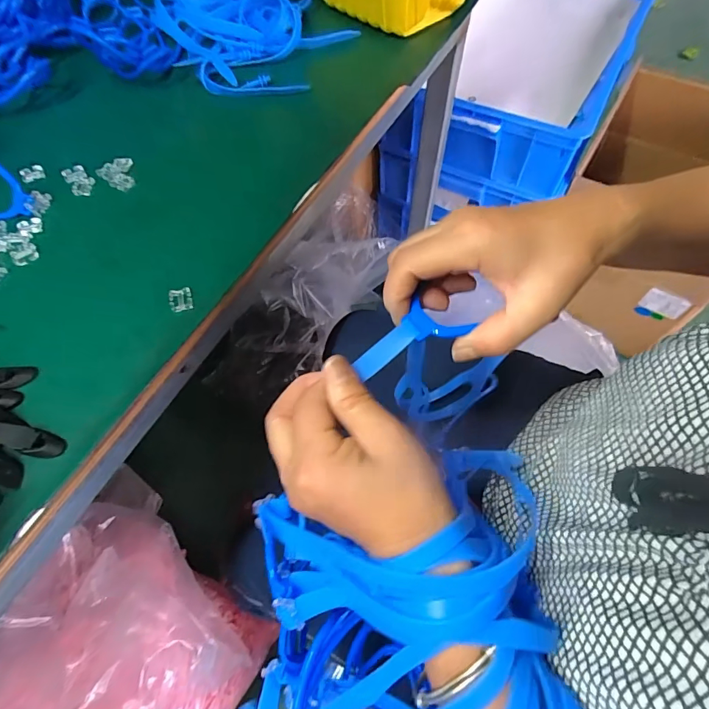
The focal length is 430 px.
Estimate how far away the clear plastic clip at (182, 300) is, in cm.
33.8
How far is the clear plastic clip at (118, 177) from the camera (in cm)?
41.2
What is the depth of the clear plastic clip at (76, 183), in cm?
41.5
